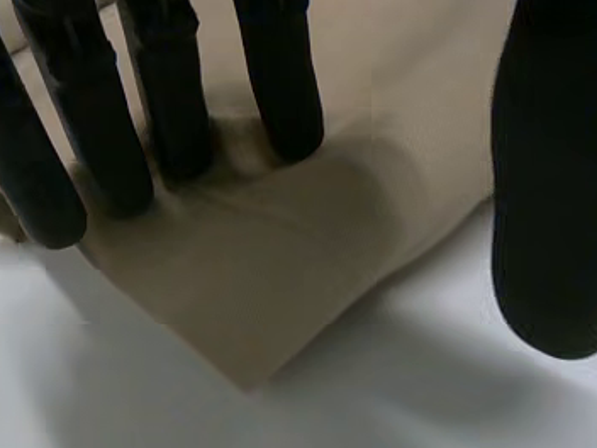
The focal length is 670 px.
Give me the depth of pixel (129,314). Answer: Roughly 18.3 cm from the viewpoint.
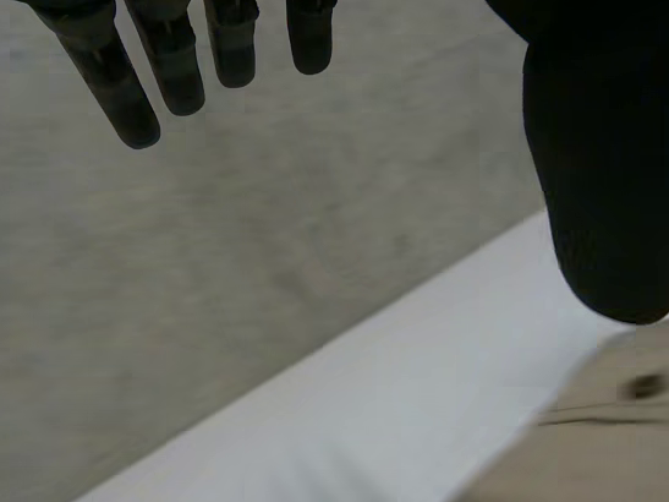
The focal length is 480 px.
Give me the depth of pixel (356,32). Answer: Roughly 69.5 cm from the viewpoint.
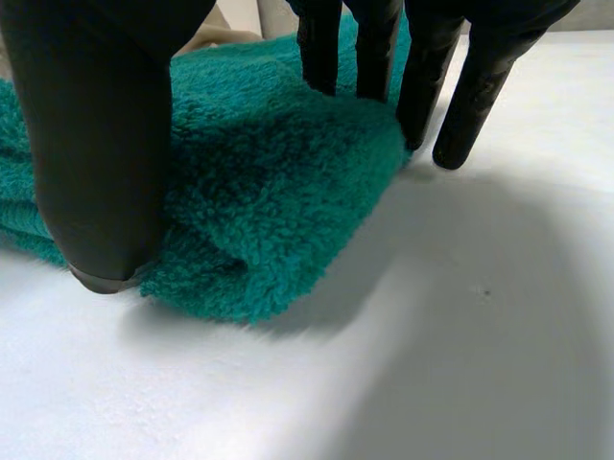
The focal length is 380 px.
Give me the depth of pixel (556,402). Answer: Roughly 7.7 cm from the viewpoint.
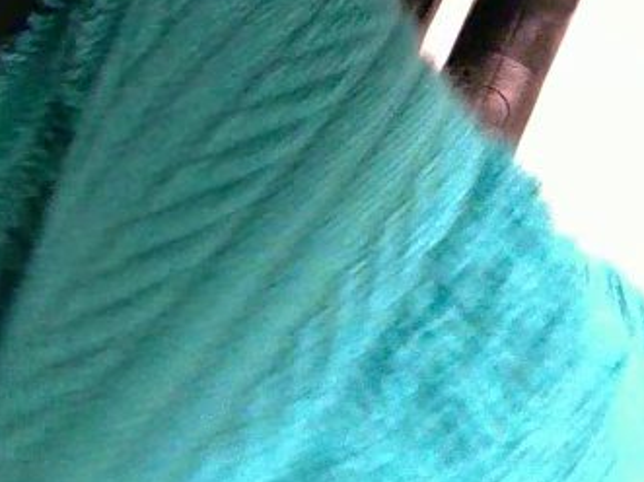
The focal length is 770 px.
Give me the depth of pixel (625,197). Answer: Roughly 55.5 cm from the viewpoint.
